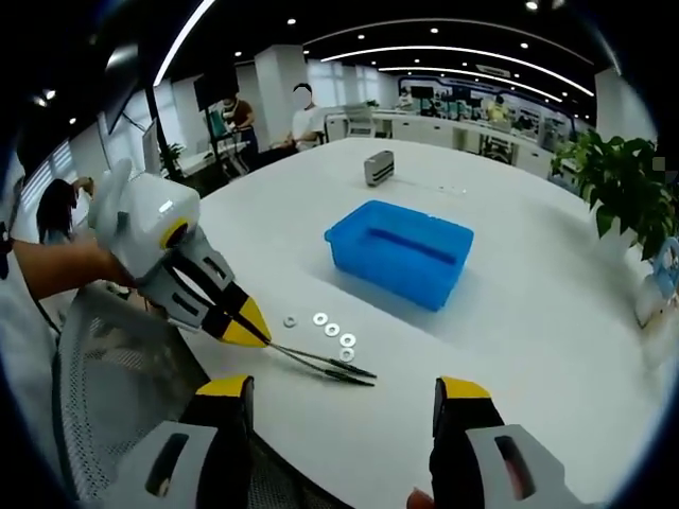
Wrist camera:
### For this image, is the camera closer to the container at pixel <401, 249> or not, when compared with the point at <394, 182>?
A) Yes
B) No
A

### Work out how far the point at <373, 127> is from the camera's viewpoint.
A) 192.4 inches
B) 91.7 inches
B

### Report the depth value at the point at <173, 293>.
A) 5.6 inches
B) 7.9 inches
A

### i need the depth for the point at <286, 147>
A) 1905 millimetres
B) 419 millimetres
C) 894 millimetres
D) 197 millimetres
A

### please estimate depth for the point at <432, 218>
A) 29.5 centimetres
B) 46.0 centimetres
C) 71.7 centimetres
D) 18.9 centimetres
A

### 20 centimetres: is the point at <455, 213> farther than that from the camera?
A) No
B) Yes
B

